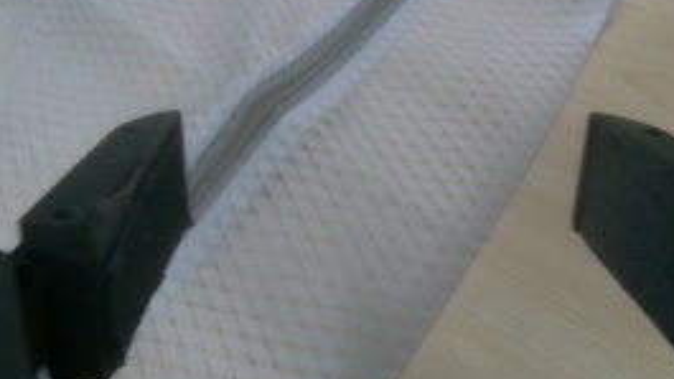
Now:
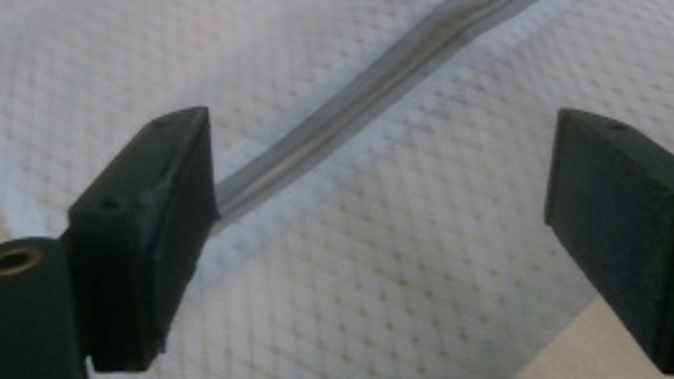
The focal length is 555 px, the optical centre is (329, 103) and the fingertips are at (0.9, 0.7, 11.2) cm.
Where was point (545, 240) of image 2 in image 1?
[370, 287]
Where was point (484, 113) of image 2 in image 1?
[299, 183]
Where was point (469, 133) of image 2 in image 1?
[288, 205]
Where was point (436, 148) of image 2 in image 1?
[262, 226]
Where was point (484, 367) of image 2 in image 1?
out of view
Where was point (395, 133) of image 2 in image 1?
[225, 221]
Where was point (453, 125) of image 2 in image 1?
[274, 201]
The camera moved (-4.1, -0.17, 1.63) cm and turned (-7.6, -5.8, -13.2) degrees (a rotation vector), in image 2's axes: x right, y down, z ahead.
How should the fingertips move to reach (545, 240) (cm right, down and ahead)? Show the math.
In image 1: (370, 287)
Lens distortion: small
Corrected for the turn = (370, 287) rotated by (7.6, 5.8, 13.2) degrees = (390, 221)
Parallax in x = 390 - 545 = -155 px
Pixels from centre = 390 - 329 = 61 px
Depth = (focal length * move right - pixels from centre * move ahead) / parallax = (555 * (-4.1) - 61 * 1.63) / (-155) = (-2275.5 - 99.43) / (-155) = -2374.93 / (-155) = 15.3 cm
Right of the camera = (x - centre x) * depth / focal length = (545 - 329) * 15.3 / 555 = 6.0 cm
Down from the camera = (y - centre y) * depth / focal length = (240 - 103) * 15.3 / 555 = 3.8 cm
Offset = (right, down, depth) - fingertips = (6.0, 3.8, 15.3) - (0.9, 0.7, 11.2) = (5.1, 3.1, 4.1) cm
Between the fingers? no
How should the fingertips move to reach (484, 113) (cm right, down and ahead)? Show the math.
In image 1: (299, 183)
Lens distortion: small
Corrected for the turn = (299, 183) rotated by (7.6, 5.8, 13.2) degrees = (346, 107)
Parallax in x = 346 - 484 = -138 px
Pixels from centre = 346 - 329 = 17 px
Depth = (focal length * move right - pixels from centre * move ahead) / parallax = (555 * (-4.1) - 17 * 1.63) / (-138) = (-2275.5 - 27.71) / (-138) = -2303.21 / (-138) = 16.7 cm
Right of the camera = (x - centre x) * depth / focal length = (484 - 329) * 16.7 / 555 = 4.7 cm
Down from the camera = (y - centre y) * depth / focal length = (113 - 103) * 16.7 / 555 = 0.3 cm
Offset = (right, down, depth) - fingertips = (4.7, 0.3, 16.7) - (0.9, 0.7, 11.2) = (3.8, -0.4, 5.5) cm
Between the fingers? no
